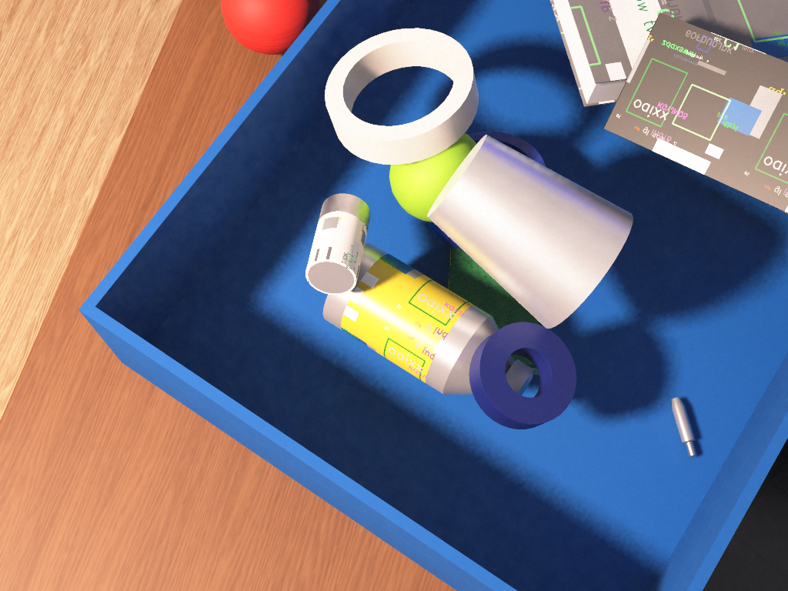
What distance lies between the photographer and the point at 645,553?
755 mm

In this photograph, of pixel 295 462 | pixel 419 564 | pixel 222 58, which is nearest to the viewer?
pixel 295 462

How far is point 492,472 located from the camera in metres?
0.772

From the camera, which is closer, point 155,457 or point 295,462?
point 295,462

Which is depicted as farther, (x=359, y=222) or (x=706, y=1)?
(x=706, y=1)

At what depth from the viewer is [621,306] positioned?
0.813 metres

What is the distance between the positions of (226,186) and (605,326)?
288mm

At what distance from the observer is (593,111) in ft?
2.840

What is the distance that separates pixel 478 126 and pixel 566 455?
261 millimetres

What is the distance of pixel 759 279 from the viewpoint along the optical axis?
82.0cm

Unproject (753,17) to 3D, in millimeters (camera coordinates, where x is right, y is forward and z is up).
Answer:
(249, 773, 193)

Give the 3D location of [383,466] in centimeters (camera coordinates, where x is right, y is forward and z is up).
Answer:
(-0.7, 77.3, -11.9)

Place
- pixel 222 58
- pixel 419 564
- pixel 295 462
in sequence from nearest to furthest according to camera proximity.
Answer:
pixel 295 462
pixel 419 564
pixel 222 58

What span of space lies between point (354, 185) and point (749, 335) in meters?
0.310

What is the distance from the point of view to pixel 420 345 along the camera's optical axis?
2.362 feet

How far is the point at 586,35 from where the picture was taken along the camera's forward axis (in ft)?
2.474

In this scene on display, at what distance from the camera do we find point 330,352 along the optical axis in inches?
31.50

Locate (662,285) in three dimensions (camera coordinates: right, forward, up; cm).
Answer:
(19.7, 81.8, 0.7)

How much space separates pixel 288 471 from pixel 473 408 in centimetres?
13.8

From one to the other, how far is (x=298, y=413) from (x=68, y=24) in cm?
112.3

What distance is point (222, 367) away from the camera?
0.796m

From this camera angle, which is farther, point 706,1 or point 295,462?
point 706,1

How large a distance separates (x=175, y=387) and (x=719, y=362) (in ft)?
1.255
